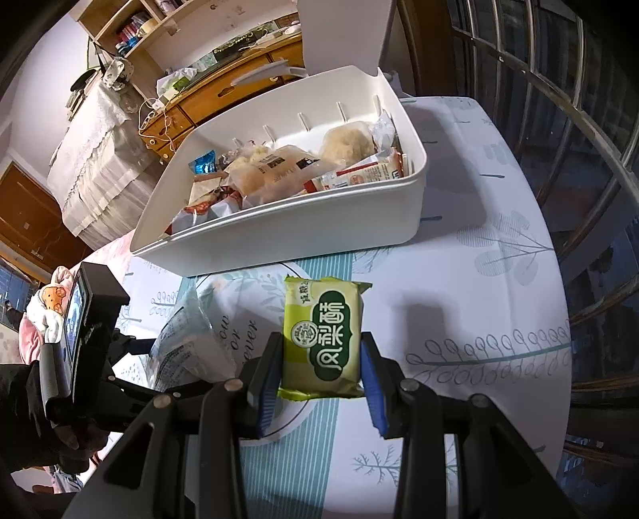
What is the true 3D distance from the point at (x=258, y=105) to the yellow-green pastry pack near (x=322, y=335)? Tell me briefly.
Somewhere around 34.1 centimeters.
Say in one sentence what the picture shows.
The picture shows a black gripper around a small green snack packet on a cloth-covered table, in front of a white bin of packaged food.
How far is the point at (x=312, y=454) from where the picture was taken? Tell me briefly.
15.9 centimeters, roughly.
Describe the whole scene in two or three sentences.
A black two-fingered gripper reaches over a table covered with a pale, leaf-patterned cloth, with a small green packet between its fingers. Behind the packet is a white bin holding assorted wrapped food items. Wooden furniture stands in the background, and a chair with a metal-barred back is on the right.
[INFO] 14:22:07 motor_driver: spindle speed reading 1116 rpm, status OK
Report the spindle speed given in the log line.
The spindle speed is 1116 rpm.
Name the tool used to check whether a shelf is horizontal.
A spirit level
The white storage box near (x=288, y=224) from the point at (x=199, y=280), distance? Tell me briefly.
Somewhere around 17.1 centimeters.
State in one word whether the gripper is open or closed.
Open
